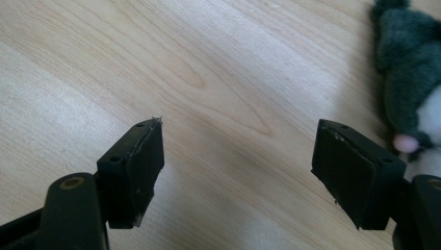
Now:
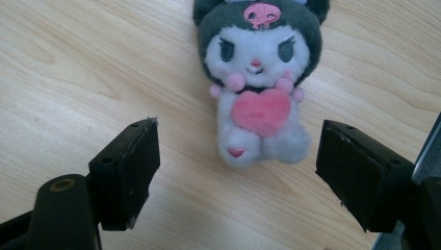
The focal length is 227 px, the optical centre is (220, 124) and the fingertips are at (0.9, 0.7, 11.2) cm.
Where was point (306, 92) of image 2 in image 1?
out of view
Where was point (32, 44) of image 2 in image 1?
[184, 64]
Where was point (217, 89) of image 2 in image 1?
[415, 144]
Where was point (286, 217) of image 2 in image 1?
out of view
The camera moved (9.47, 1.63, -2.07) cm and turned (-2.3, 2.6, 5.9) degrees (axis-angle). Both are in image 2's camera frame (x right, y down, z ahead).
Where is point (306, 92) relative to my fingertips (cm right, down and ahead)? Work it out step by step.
Match in image 1: out of view, so can't triangulate
Estimated depth ~ 17.2 cm
Right of the camera = (x - centre x) * depth / focal length = (306 - 220) * 17.2 / 227 = 6.5 cm
Down from the camera = (y - centre y) * depth / focal length = (92 - 124) * 17.2 / 227 = -2.4 cm
From the fingertips = (right, down, depth) - fingertips = (6.5, -2.4, 17.2) - (0.9, 0.7, 11.2) = (5.6, -3.1, 6.0) cm
Is that point where the fingertips would close? no
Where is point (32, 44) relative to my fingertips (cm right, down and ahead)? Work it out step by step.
Match in image 1: (184, 64)
Lens distortion: small
Without the rotation = (184, 64) rotated by (2.3, -2.6, -5.9) degrees = (166, 58)
Shift in x = 166 - 32 = 134 px
Pixels from centre = 166 - 220 = -54 px
Depth = (focal length * move right - pixels from centre * move ahead) / shift = (227 * 9.47 - (-54) * (-2.07)) / 134 = (2149.69 - 111.78) / 134 = 2037.91 / 134 = 15.2 cm
Right of the camera = (x - centre x) * depth / focal length = (32 - 220) * 15.2 / 227 = -12.6 cm
Down from the camera = (y - centre y) * depth / focal length = (44 - 124) * 15.2 / 227 = -5.4 cm
From the fingertips = (right, down, depth) - fingertips = (-12.6, -5.4, 15.2) - (0.9, 0.7, 11.2) = (-13.5, -6.1, 4.0) cm
Is that point where the fingertips would close? no
